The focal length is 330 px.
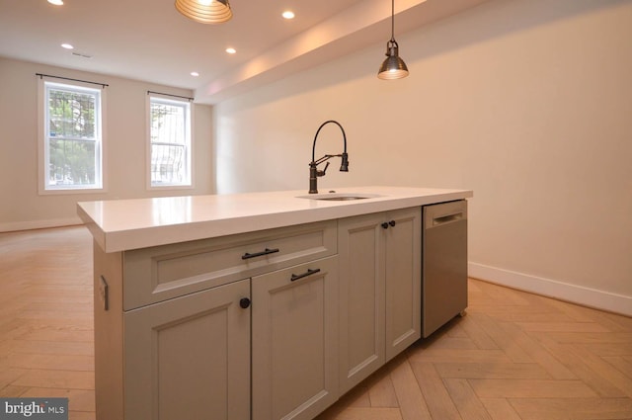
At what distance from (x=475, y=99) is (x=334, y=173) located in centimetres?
211

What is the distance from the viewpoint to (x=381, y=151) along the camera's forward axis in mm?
3945

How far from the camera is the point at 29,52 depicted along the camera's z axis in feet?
16.4

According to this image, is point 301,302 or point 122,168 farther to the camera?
point 122,168

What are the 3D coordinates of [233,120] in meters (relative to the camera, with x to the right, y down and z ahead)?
(-1.68, -1.83, 6.75)

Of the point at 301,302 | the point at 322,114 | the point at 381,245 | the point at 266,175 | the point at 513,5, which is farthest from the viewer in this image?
the point at 266,175

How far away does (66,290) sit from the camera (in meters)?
2.79

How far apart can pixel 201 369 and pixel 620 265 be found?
2916 millimetres

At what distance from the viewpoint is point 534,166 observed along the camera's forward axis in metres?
2.77

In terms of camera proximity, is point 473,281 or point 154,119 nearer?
point 473,281

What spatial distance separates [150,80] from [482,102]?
606cm

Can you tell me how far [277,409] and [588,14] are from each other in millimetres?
3288

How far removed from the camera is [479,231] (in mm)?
3158

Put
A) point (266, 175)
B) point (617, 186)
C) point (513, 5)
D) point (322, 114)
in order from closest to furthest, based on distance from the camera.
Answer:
point (617, 186) < point (513, 5) < point (322, 114) < point (266, 175)

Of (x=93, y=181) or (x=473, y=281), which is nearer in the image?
(x=473, y=281)

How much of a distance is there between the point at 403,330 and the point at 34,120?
21.9ft

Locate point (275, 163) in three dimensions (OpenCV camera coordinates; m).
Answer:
(-0.71, -0.80, 5.71)

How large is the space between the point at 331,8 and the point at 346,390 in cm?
377

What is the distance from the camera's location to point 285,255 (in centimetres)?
112

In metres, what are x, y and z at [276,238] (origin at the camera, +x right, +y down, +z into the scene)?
(-0.13, 0.09, 1.09)

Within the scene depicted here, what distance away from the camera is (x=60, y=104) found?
5785 millimetres

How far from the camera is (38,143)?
5504 mm

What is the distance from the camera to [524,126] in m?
2.80
